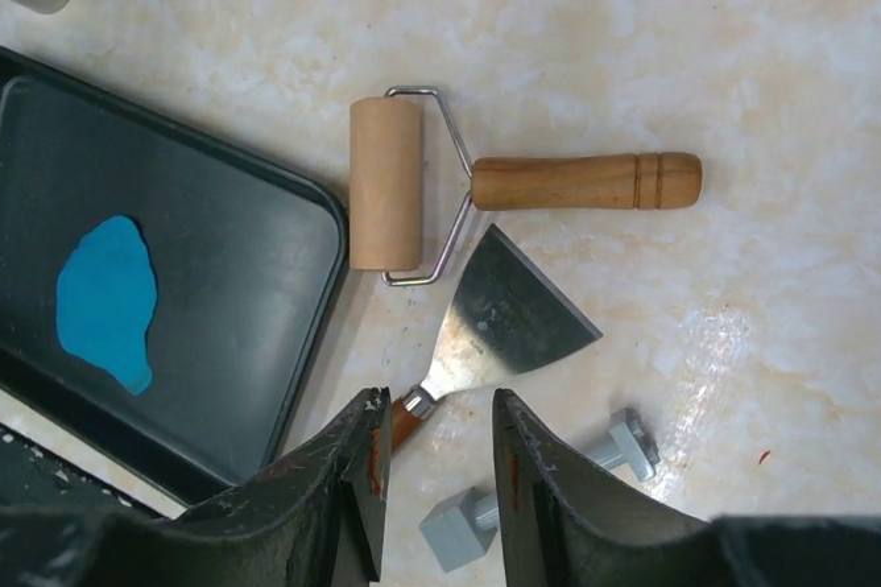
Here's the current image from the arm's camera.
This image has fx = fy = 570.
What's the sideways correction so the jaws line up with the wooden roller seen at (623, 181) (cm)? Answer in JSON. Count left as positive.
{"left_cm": -8.9}

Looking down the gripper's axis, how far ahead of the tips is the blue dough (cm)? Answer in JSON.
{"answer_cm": 21.5}

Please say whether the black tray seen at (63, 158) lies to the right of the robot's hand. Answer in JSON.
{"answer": false}

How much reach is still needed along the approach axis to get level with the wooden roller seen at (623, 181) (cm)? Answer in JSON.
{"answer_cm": 15.7}

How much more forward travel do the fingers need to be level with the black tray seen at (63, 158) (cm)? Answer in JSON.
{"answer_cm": 28.9}

